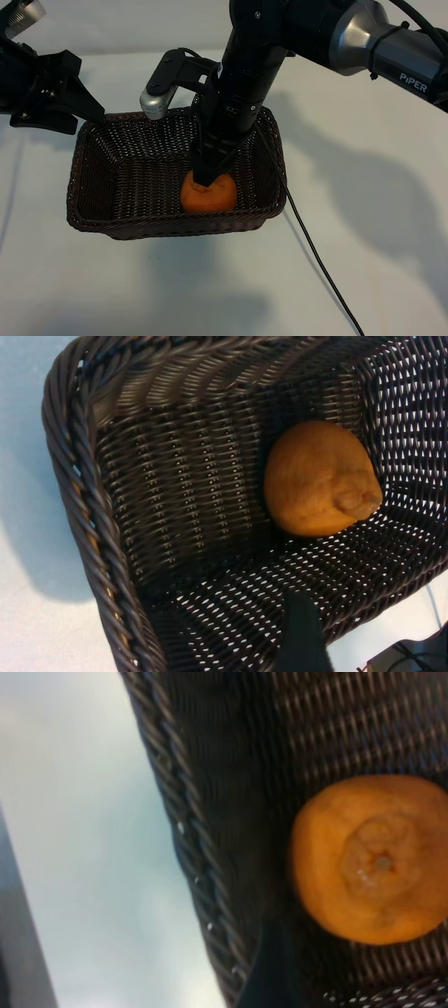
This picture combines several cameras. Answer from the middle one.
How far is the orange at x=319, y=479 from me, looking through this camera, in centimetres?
16.6 cm
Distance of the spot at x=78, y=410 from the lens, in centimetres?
10.6 cm
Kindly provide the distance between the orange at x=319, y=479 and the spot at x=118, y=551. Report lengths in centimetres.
9.5 cm
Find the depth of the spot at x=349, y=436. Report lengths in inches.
7.1 in
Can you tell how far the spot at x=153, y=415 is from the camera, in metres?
0.161 m
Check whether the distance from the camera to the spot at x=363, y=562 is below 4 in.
No
